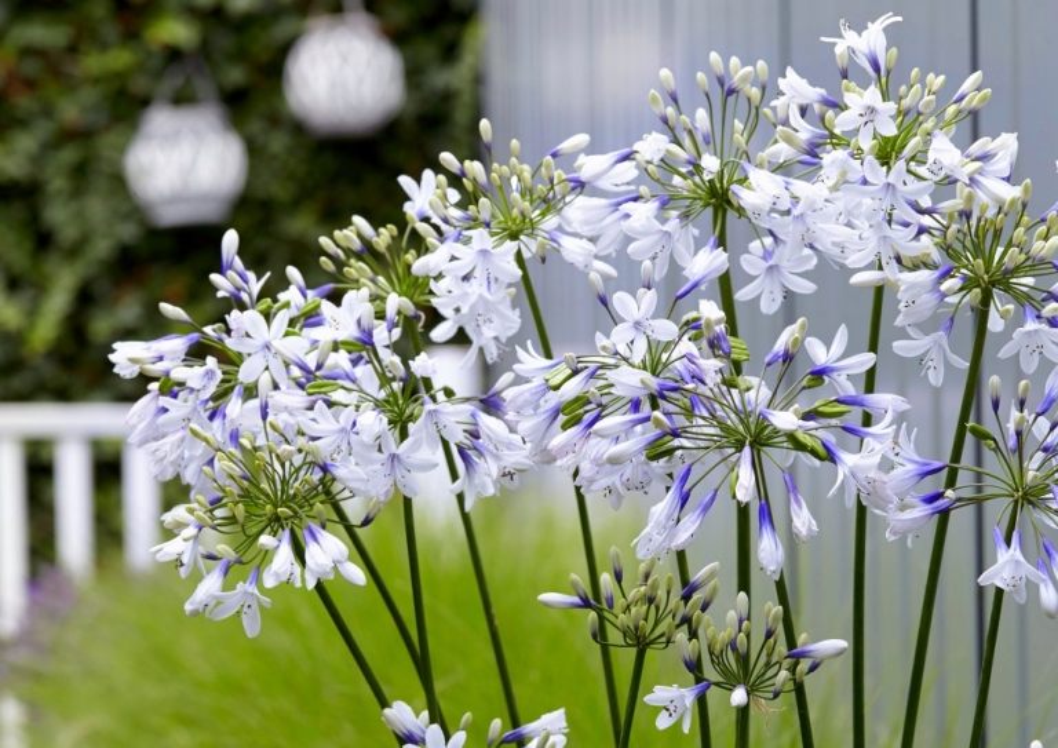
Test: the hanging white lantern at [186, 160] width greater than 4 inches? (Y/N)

Y

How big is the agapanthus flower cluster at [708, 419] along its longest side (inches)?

7.5 inches

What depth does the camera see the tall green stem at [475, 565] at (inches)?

40.6 inches

